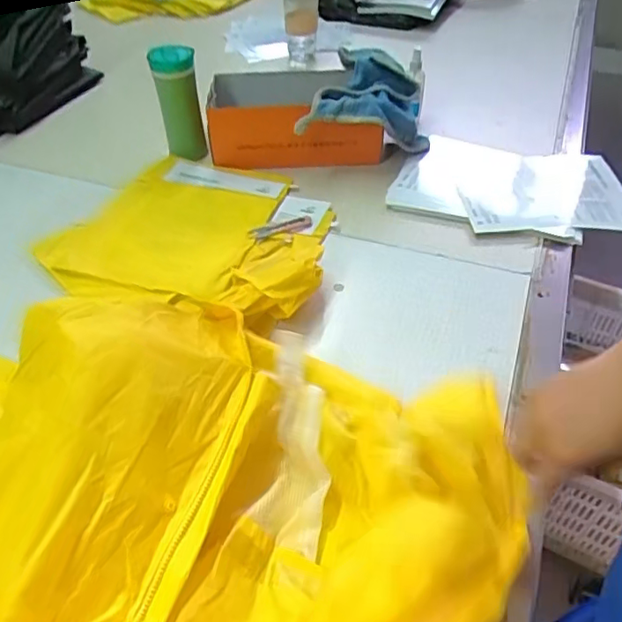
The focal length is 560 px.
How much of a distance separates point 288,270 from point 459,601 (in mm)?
423

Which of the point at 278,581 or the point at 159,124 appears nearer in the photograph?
the point at 278,581

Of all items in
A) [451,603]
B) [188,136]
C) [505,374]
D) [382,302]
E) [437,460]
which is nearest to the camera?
[451,603]

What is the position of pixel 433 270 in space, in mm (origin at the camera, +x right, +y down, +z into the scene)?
(177, -59, 810)

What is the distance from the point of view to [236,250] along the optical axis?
809mm

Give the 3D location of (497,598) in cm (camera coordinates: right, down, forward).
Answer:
(13.7, 21.2, 41.1)

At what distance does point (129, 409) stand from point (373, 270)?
1.465ft

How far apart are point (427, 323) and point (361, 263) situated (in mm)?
154

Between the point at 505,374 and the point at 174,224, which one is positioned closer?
the point at 505,374

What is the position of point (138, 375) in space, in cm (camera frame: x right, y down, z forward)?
(-15.0, 5.6, 48.7)

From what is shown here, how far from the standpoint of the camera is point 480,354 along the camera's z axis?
0.695 m

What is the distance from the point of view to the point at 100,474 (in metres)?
0.436

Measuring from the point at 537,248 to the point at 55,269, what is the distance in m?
0.717

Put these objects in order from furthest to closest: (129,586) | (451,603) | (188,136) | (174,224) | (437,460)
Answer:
1. (188,136)
2. (174,224)
3. (437,460)
4. (129,586)
5. (451,603)

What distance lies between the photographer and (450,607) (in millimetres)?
385

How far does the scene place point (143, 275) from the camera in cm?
78.1

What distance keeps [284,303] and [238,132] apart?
0.380m

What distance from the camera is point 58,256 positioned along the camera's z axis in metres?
0.813

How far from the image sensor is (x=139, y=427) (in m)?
0.473

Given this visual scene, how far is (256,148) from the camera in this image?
0.952 metres

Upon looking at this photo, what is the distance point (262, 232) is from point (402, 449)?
1.532ft

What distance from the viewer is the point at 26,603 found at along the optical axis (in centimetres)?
36.9
